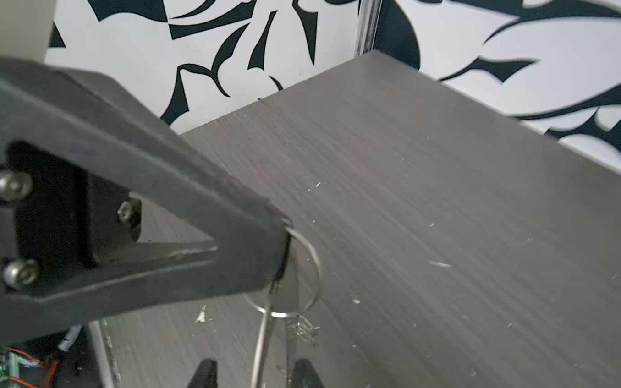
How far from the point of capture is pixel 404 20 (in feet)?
2.396

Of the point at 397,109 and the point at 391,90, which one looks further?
the point at 391,90

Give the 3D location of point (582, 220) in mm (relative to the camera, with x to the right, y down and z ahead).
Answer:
(347, 33, 474)

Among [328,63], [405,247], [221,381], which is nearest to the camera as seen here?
[221,381]

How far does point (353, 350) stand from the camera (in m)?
0.332

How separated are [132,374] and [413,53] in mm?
771

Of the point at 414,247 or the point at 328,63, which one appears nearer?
the point at 414,247

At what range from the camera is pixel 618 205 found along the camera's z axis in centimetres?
49.7

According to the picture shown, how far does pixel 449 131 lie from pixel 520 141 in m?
0.106

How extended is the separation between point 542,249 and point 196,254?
482 millimetres

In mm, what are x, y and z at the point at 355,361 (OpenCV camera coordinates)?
(43, 160, 326)

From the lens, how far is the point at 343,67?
2.364 feet

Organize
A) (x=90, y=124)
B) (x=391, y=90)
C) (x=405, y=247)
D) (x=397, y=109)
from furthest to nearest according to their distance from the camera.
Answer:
(x=391, y=90), (x=397, y=109), (x=405, y=247), (x=90, y=124)

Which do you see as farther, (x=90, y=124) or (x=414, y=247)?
(x=414, y=247)

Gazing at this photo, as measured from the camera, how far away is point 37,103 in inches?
2.14

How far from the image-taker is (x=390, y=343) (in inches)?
13.48

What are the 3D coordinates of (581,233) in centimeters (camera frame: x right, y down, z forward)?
(33.6, 4.7, 46.0)

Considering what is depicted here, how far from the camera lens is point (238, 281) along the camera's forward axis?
0.233 ft

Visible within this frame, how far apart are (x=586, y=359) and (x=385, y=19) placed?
677 millimetres

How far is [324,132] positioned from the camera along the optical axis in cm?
56.7

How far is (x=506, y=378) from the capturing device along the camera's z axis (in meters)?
0.334

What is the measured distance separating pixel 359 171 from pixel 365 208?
0.071 meters

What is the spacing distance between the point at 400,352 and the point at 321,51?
638 millimetres
